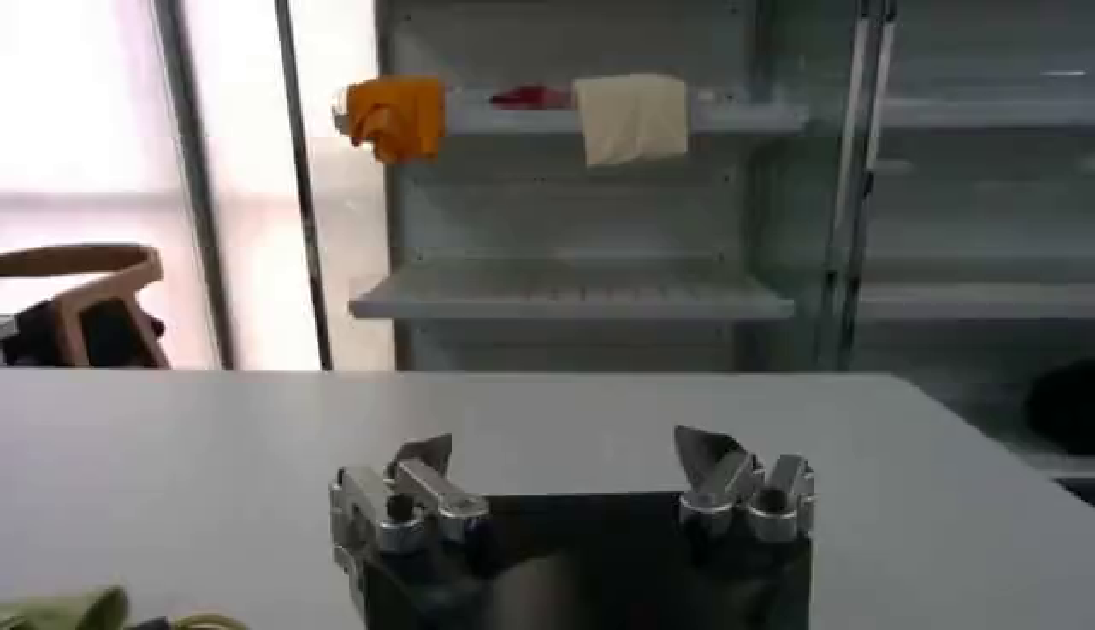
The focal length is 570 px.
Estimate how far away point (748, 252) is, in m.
1.45
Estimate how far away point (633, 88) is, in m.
1.04
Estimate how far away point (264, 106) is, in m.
1.67
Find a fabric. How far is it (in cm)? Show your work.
Location: (633, 105)
Endpoints: (582, 123), (686, 113)
Size in the image = sqrt((686 - 582)^2 + (123 - 113)^2) = 104 px
Actual size ≈ 19.2 cm
Depth = focal length * actual size / size in the image = 570 * 19.2 / 104 = 105.2 cm
